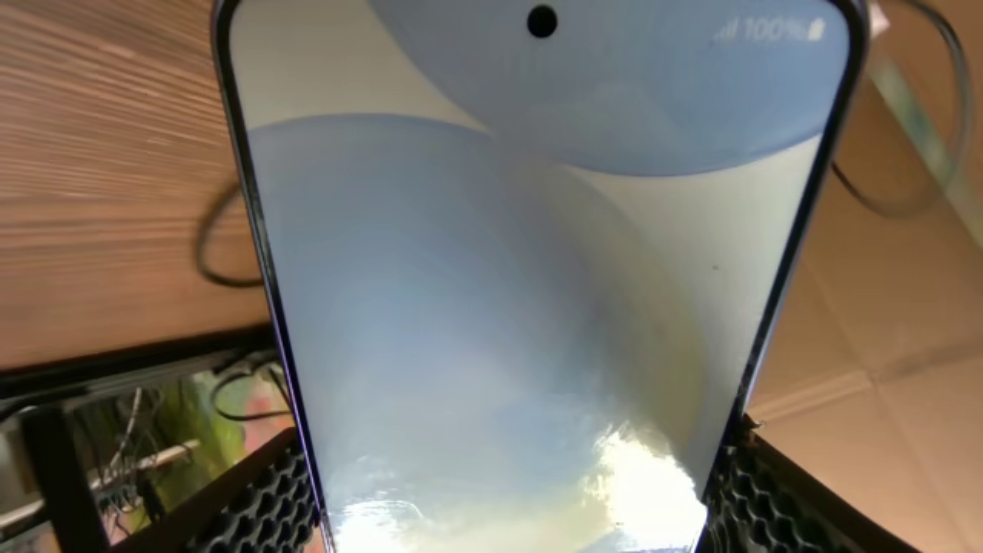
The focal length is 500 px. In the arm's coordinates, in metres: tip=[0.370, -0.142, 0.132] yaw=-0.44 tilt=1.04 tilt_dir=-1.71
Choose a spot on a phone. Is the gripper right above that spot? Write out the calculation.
Phone: at (533, 168)
Where the gripper would land: (488, 453)
Offset right in the image ≈ 0.025 m
Offset up in the image ≈ 0.039 m
Image right, in the arm's axes = (cos(yaw), sin(yaw)) = (cos(-0.44), sin(-0.44)) = (0.905, -0.426)
Image up, in the arm's axes = (-sin(yaw), cos(yaw)) = (0.426, 0.905)
Move = offset right × image right + offset up × image up = 0.025 × (0.905, -0.426) + 0.039 × (0.426, 0.905) = (0.039, 0.025) m
Target = tip + move = (0.370, -0.142) + (0.039, 0.025) = (0.409, -0.117) m
Distance to move = √(0.039² + 0.025²) = 0.046 m
Lined up (within 0.02 m)? 0.046 ≥ 0.02, so no
